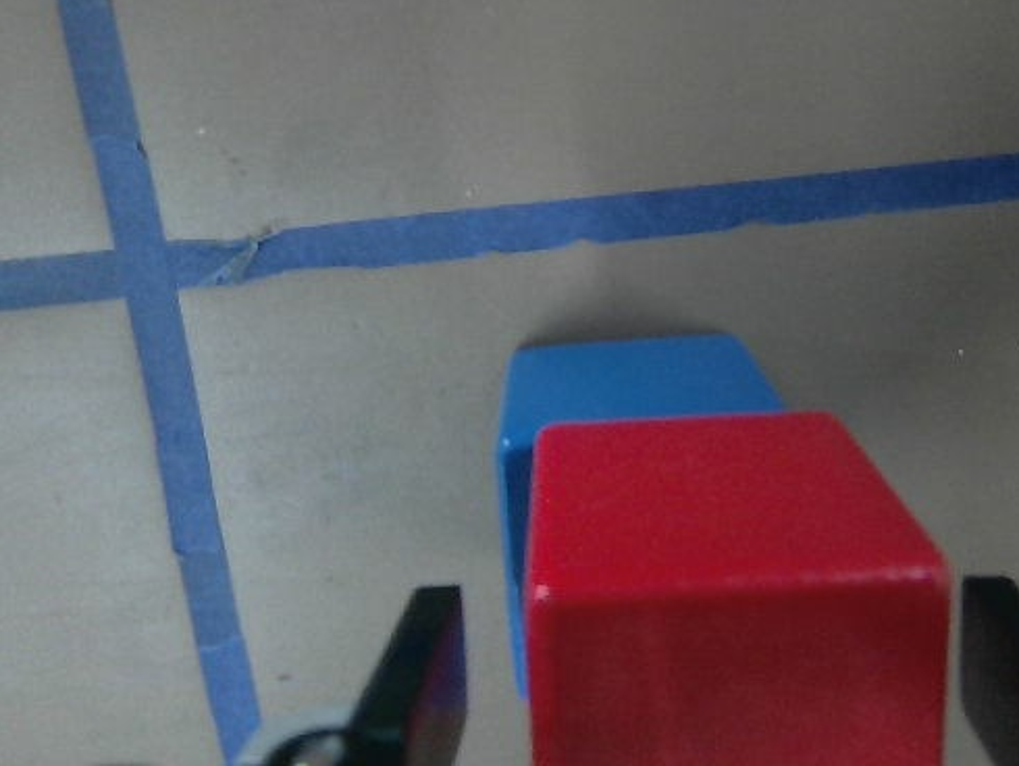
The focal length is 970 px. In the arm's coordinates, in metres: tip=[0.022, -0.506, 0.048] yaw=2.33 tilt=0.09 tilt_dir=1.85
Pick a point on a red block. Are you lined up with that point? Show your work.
Red block: at (741, 598)
Going straight down, the gripper lands at: (673, 498)
Offset right in the image ≈ -0.003 m
Offset up in the image ≈ 0.029 m, after correcting for the viewing angle (in raw pixels, the point is below the landing spot)
Image right, in the arm's axes = (cos(yaw), sin(yaw)) = (cos(2.33), sin(2.33)) = (-0.688, 0.725)
Image up, in the arm's axes = (-sin(yaw), cos(yaw)) = (-0.725, -0.688)
Move = offset right * image right + offset up * image up = -0.003 * (-0.688, 0.725) + 0.029 * (-0.725, -0.688) = (-0.019, -0.022) m
Target = tip + move = (0.022, -0.506) + (-0.019, -0.022) = (0.003, -0.528) m
Distance to move = sqrt((-0.019)^2 + (-0.022)^2) = 0.029 m
Lined up (within 0.02 m)? 0.029 >= 0.02, so no
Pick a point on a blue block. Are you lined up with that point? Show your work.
Blue block: at (681, 375)
Going straight down, the gripper lands at: (673, 498)
Offset right in the image ≈ 0.000 m
Offset up in the image ≈ 0.035 m
Image right, in the arm's axes = (cos(yaw), sin(yaw)) = (cos(2.33), sin(2.33)) = (-0.688, 0.725)
Image up, in the arm's axes = (-sin(yaw), cos(yaw)) = (-0.725, -0.688)
Move = offset right * image right + offset up * image up = 0.000 * (-0.688, 0.725) + 0.035 * (-0.725, -0.688) = (-0.025, -0.024) m
Target = tip + move = (0.022, -0.506) + (-0.025, -0.024) = (-0.003, -0.530) m
Distance to move = sqrt((-0.025)^2 + (-0.024)^2) = 0.035 m
Lined up (within 0.02 m)? 0.035 >= 0.02, so no
